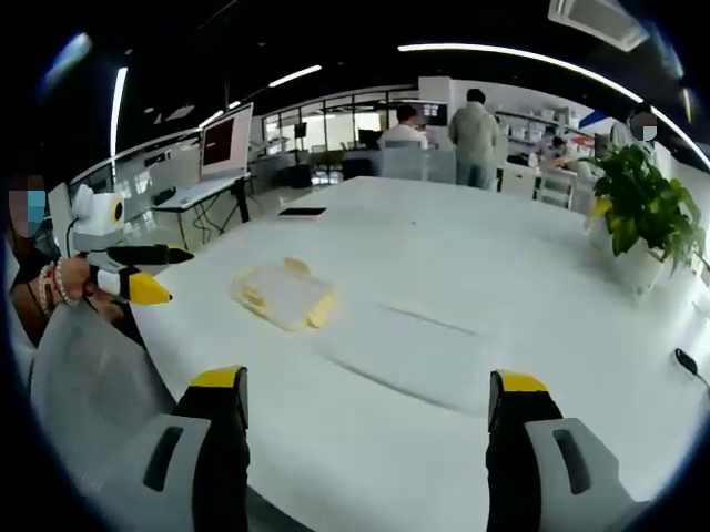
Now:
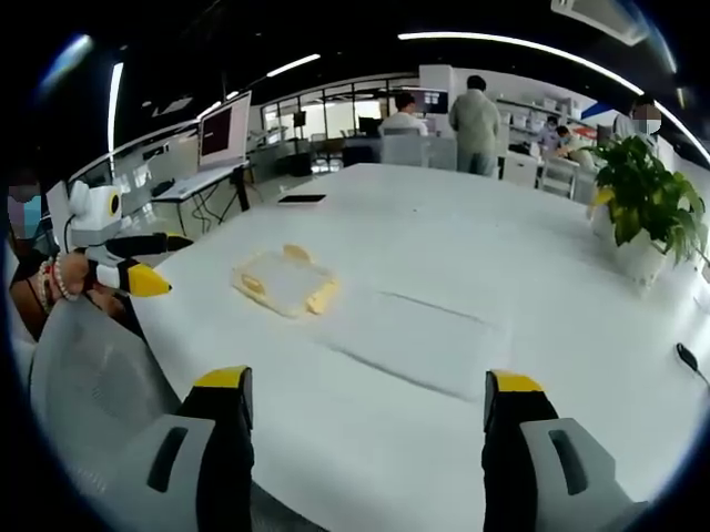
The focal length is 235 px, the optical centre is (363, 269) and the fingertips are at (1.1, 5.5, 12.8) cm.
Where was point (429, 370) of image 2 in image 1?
[428, 383]
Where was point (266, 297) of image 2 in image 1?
[267, 310]
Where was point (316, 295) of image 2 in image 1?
[316, 308]
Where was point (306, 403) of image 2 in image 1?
[306, 415]
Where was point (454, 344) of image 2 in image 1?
[452, 356]
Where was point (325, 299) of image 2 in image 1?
[324, 312]
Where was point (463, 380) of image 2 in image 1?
[462, 392]
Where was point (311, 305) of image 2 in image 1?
[311, 318]
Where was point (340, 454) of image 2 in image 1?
[338, 464]
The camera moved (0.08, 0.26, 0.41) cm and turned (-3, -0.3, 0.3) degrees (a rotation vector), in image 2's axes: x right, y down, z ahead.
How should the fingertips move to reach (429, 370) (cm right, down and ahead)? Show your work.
In image 1: (428, 383)
Lens distortion: too large to triangulate
Depth ≈ 21.7 cm
Right of the camera ≈ 6.7 cm
Down from the camera ≈ 10.3 cm
From the fingertips = (right, down, depth) - fingertips = (6.7, 10.3, 21.7) - (1.1, 5.5, 12.8) = (5.6, 4.8, 8.9) cm
Between the fingers? no
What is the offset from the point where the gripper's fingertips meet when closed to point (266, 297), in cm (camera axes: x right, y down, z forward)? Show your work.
In image 1: (267, 310)
Lens distortion: small
Corrected for the turn = (267, 310) rotated by (3, 0.3, -0.3) degrees = (269, 298)
Disparity in x = 269 - 266 = 3 px, too small to triangulate
Depth ≈ 31.3 cm
Right of the camera ≈ -13.8 cm
Down from the camera ≈ 4.0 cm
From the fingertips = (right, down, depth) - fingertips = (-13.8, 4.0, 31.3) - (1.1, 5.5, 12.8) = (-14.9, -1.5, 18.5) cm
Between the fingers? no
